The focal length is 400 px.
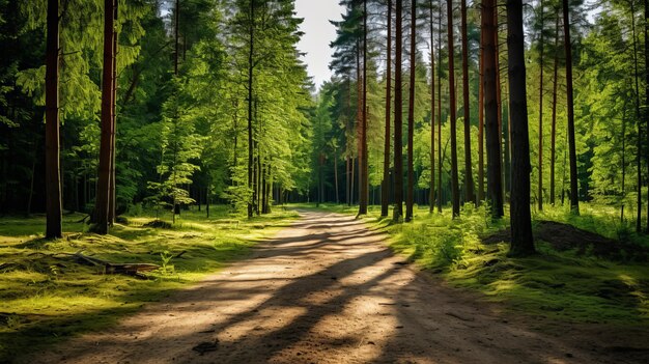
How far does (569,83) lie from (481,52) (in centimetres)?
465

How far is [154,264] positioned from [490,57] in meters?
12.9

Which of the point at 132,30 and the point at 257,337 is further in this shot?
the point at 132,30

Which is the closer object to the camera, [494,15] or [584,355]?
[584,355]

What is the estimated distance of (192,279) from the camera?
28.0ft

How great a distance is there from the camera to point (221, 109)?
86.9ft

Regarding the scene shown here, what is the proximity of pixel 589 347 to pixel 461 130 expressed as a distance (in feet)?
126

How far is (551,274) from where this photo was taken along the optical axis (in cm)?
795

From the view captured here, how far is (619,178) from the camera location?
1738 centimetres

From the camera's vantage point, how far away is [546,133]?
116 ft

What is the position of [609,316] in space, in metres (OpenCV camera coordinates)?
(3.95, 1.87, 5.62)

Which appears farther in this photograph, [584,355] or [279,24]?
[279,24]

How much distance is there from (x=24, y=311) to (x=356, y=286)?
5.21m

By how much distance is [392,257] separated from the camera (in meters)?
12.1

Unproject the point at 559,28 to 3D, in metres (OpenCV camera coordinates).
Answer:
(14.47, -9.45, 24.91)

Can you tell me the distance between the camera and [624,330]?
4996 mm

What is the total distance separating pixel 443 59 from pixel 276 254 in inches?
836

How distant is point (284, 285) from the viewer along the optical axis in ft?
25.1

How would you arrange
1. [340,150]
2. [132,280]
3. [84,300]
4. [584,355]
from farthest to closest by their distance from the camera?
[340,150] → [132,280] → [84,300] → [584,355]

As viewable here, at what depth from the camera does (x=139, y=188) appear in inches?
1262

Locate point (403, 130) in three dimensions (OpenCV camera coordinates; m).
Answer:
(9.72, -6.36, 49.56)

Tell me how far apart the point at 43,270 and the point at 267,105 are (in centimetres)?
2085

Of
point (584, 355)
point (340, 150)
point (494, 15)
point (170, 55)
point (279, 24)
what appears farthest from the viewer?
point (340, 150)
